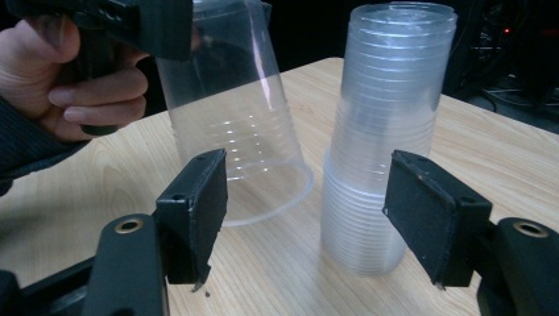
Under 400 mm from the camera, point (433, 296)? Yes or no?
yes

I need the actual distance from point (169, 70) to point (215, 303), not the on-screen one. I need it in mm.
Just about 175 mm.

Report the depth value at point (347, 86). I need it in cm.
Around 15.8 cm.

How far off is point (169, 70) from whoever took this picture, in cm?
It's about 12.5 cm away.

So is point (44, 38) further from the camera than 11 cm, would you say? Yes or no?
yes

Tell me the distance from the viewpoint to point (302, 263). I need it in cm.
23.9 cm from the camera.

